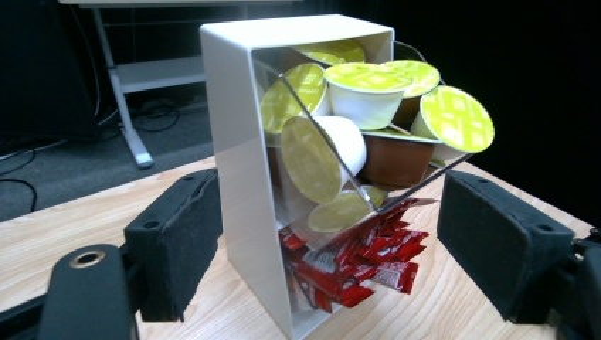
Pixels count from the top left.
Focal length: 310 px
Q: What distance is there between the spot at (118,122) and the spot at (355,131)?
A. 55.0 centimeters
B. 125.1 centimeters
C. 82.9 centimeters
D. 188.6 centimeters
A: D.
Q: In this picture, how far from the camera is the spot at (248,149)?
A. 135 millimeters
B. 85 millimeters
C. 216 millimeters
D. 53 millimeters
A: C.
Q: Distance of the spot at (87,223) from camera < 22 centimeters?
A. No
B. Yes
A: A.
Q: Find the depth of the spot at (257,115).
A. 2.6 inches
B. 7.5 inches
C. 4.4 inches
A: B.
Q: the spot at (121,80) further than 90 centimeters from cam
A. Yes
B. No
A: A.
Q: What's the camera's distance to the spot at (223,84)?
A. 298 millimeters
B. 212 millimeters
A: B.
